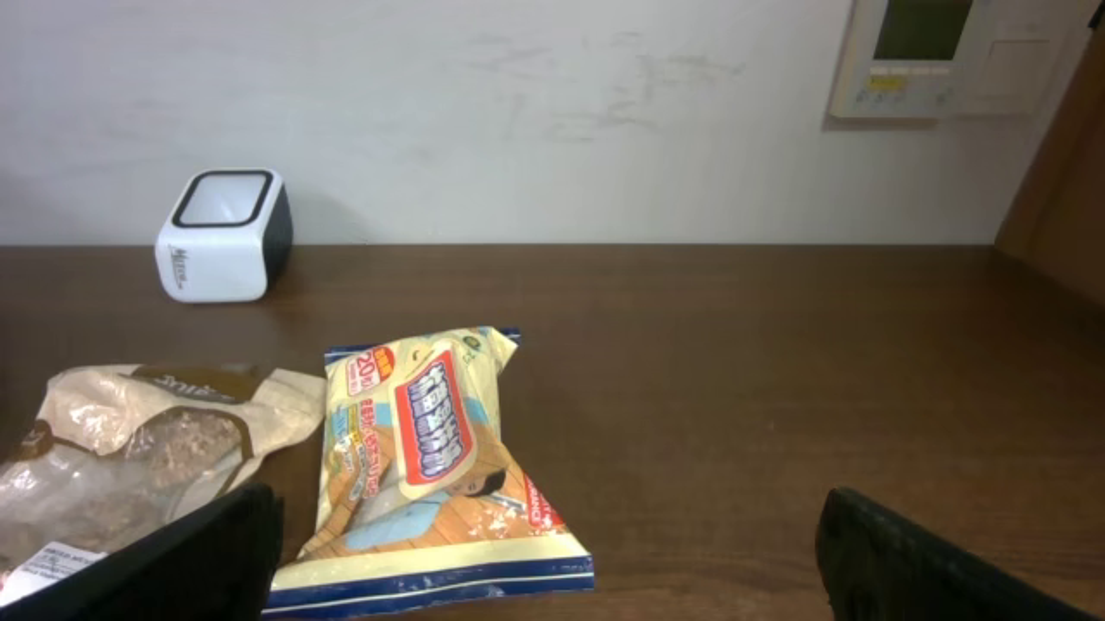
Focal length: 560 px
What's the actual width across the white barcode scanner at x=225, y=240 (centimetres)? Tell me briefly.
The white barcode scanner at x=225, y=240 measures 12cm across.
What's the depth to the white barcode scanner at x=225, y=240 (centimetres)? Tell me briefly.
The camera sees the white barcode scanner at x=225, y=240 at a depth of 48cm.
Range to the bag at x=439, y=526 (centimetres)? Tell me briefly.
Looking through the camera, the bag at x=439, y=526 is about 23cm away.
